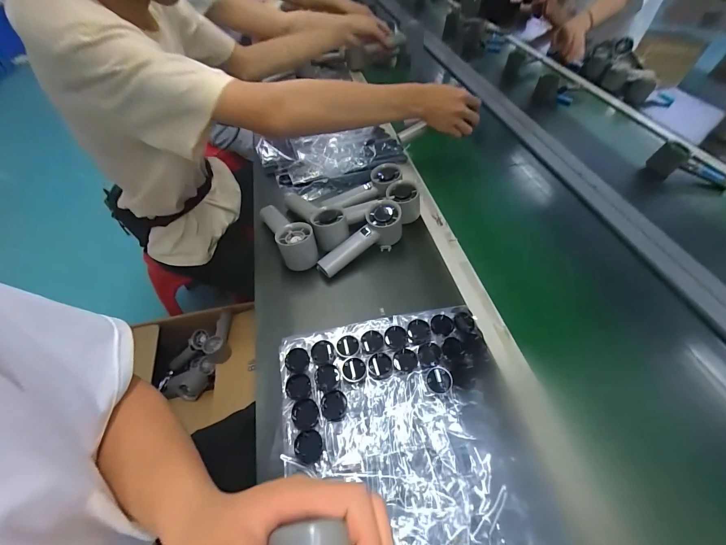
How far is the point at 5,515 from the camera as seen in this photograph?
0.17 m

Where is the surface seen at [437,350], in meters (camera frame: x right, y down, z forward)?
(0.091, 0.096, 0.385)

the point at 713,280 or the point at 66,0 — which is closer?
the point at 66,0

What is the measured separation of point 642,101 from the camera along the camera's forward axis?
1.02 m

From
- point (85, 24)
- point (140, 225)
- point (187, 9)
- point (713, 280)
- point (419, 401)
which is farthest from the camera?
point (140, 225)

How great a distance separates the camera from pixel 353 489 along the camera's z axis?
0.19m

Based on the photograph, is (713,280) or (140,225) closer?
(713,280)

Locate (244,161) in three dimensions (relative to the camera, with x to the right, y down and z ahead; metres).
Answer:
(-0.456, -0.426, 1.200)

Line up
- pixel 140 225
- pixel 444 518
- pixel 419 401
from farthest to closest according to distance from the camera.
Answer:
pixel 140 225, pixel 419 401, pixel 444 518

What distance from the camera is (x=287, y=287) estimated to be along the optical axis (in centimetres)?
51.3

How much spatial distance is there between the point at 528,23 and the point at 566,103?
1185 mm

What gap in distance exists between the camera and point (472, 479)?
0.31 m

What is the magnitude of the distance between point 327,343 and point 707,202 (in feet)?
3.05

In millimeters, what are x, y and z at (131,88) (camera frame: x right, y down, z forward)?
(-319, -253, 430)

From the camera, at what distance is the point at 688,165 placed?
695 mm

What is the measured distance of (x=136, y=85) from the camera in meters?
0.42

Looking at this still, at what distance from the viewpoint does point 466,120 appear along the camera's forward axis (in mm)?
595

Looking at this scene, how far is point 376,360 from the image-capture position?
0.38 meters

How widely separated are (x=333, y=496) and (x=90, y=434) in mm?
218

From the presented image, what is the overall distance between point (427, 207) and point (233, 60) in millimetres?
855

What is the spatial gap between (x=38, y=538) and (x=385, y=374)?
11.43 inches

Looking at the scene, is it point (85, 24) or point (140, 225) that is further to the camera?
point (140, 225)

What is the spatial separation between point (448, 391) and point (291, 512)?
22.8cm
